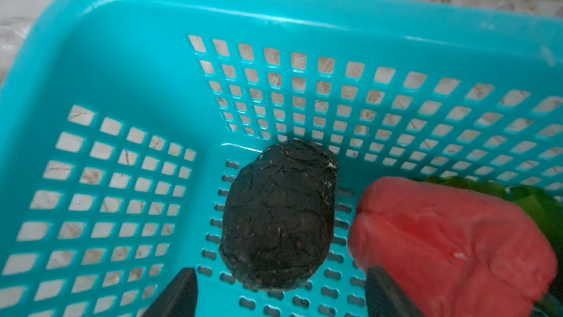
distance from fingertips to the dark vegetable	2.9 centimetres
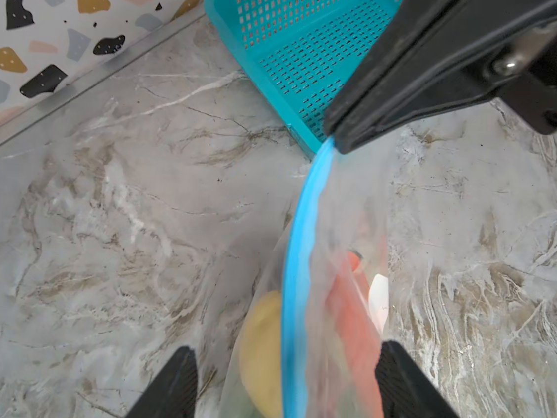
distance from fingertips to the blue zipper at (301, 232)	3.6 centimetres
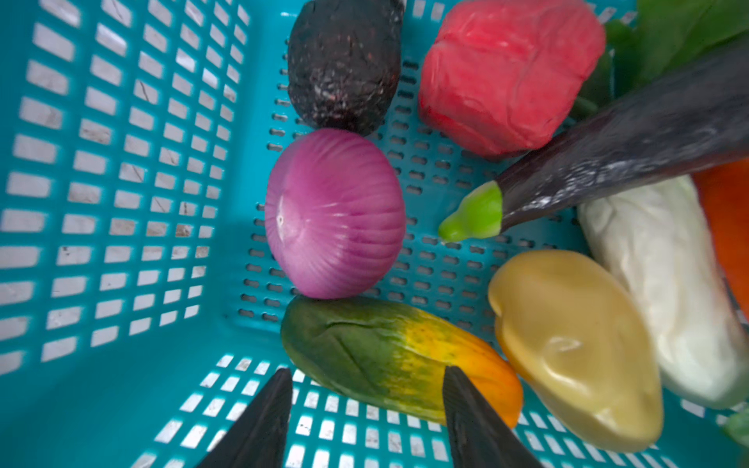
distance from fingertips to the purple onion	6.0 centimetres
